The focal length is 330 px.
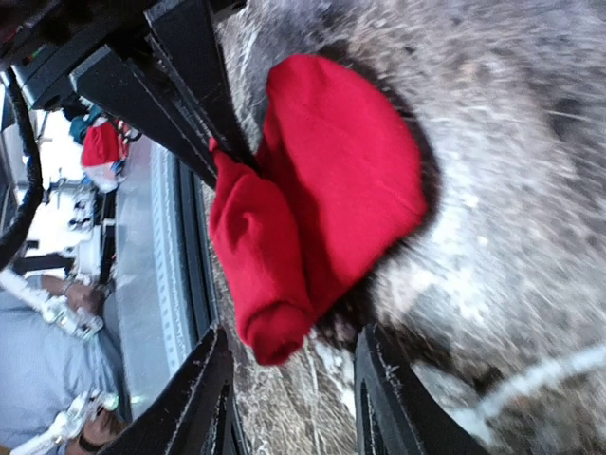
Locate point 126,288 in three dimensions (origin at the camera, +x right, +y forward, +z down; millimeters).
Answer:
(-281, 461, 97)

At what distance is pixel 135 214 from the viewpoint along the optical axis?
0.396m

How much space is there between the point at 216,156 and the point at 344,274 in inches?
2.48

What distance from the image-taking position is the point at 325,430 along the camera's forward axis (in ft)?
0.341

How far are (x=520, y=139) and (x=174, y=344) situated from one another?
0.264m

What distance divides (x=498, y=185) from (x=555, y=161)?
0.048 ft

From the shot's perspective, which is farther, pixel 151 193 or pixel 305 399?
pixel 151 193

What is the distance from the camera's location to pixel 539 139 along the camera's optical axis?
0.184 ft

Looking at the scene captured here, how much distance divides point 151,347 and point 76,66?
312 millimetres

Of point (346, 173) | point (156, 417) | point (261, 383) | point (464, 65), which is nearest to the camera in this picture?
point (156, 417)

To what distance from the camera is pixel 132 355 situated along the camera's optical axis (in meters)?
0.445

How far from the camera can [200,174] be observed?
0.118 metres

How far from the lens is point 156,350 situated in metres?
0.294

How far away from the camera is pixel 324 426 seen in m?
0.104

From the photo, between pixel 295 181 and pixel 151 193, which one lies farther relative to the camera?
pixel 151 193

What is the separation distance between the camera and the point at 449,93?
7.4 cm

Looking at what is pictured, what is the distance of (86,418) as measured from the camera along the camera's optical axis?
605 mm

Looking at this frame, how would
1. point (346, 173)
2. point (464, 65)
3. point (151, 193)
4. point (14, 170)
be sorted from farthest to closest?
point (14, 170) > point (151, 193) > point (346, 173) > point (464, 65)

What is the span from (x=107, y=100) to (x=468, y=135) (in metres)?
0.106

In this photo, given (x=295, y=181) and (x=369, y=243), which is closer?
(x=369, y=243)

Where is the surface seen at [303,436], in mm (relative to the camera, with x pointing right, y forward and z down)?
(1, 113, 84)

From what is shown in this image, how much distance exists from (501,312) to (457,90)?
0.055m

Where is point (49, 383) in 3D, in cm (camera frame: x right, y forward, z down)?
(-68.6, 62.6, 42.5)
